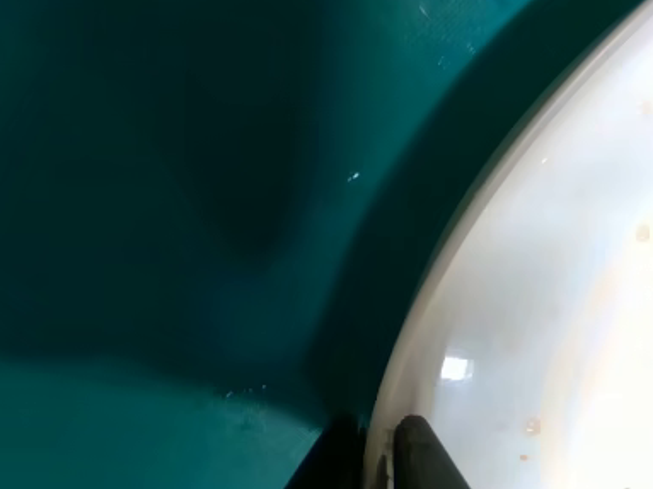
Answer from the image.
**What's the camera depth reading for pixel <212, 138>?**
Approximately 79 mm.

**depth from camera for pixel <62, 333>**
Looks like 89 mm.

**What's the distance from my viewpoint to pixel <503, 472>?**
Maybe 102 mm.

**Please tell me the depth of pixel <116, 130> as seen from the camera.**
Roughly 78 mm from the viewpoint.

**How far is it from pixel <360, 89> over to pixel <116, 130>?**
That's roughly 34 mm.

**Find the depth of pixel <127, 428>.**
Looks like 97 mm.

